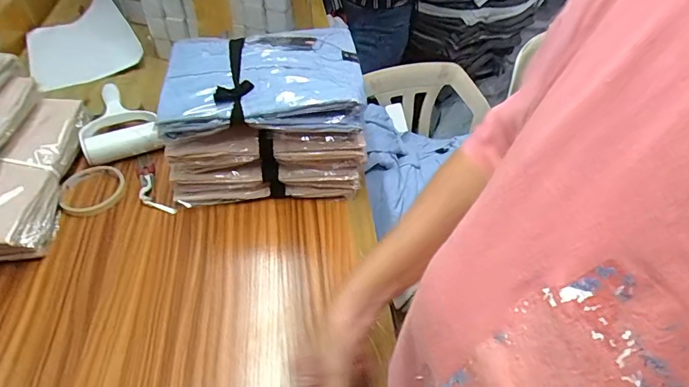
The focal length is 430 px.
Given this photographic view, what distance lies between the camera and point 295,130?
53.1cm

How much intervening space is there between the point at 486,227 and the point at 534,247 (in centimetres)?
2.6

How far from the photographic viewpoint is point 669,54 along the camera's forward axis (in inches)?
6.50

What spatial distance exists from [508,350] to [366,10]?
106.0cm

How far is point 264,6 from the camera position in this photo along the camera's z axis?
0.73m

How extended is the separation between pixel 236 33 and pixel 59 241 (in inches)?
17.69

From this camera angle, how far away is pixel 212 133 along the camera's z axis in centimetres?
52.8

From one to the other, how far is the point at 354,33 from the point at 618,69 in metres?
1.01

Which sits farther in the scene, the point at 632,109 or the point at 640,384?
the point at 632,109

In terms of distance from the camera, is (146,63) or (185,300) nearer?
(185,300)

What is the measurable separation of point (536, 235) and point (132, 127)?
62.4cm

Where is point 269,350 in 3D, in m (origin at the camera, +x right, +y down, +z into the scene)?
(-0.083, 0.173, 0.477)

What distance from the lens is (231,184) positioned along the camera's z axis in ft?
1.95

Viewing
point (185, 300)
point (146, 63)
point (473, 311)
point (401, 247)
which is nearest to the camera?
point (473, 311)

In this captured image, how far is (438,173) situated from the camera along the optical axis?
426 millimetres

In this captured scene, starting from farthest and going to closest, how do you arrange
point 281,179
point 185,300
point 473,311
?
point 281,179, point 185,300, point 473,311

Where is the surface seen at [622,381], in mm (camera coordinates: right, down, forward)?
(101, 68, 157)

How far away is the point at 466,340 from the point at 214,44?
21.05 inches

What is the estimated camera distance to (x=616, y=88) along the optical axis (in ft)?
0.58

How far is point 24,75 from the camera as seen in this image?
63.0cm

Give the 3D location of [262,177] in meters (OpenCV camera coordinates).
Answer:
(-0.113, -0.022, 0.593)

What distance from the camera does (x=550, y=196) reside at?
191mm

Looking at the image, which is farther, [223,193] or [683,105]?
[223,193]
